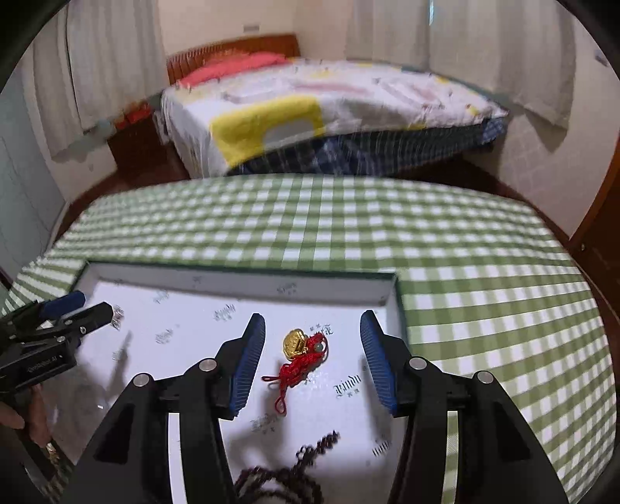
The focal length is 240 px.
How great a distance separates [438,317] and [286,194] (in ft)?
0.779

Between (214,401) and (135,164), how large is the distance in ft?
7.330

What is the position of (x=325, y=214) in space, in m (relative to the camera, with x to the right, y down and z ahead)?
(0.014, -0.053, 0.276)

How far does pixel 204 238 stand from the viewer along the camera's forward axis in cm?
25.4

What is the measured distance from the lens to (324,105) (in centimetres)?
39.5

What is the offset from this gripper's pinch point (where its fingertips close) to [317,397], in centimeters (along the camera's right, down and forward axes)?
(0.1, 5.1, 0.5)

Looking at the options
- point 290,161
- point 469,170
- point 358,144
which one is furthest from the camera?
point 469,170

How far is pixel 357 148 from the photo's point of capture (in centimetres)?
48.9

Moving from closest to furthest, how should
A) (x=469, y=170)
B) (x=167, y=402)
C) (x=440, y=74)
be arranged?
1. (x=167, y=402)
2. (x=440, y=74)
3. (x=469, y=170)

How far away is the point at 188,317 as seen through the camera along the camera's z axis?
6.88 inches

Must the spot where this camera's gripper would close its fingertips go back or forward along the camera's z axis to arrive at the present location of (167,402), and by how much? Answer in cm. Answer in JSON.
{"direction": "back", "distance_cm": 6.9}

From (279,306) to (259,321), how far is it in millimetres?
70

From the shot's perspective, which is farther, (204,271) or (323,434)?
(204,271)

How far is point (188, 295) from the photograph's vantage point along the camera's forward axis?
189 millimetres

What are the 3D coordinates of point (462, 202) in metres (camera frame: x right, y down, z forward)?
(0.212, -0.081, 0.285)

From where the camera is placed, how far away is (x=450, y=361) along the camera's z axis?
14.1 centimetres

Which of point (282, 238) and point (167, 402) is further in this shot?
point (282, 238)

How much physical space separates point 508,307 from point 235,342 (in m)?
0.224

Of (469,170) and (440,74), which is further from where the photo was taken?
(469,170)

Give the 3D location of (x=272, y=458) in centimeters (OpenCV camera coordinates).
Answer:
(-2.6, 12.2, 10.7)

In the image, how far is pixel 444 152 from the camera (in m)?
0.734

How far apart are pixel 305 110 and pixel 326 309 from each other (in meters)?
0.380

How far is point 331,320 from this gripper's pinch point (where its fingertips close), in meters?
0.043

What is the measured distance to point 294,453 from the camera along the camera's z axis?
0.359 feet

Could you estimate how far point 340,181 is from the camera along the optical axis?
1.058 ft

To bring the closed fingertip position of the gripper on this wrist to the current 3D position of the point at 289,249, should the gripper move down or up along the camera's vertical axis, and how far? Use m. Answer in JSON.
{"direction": "up", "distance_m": 0.047}

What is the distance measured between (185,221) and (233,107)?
0.869ft
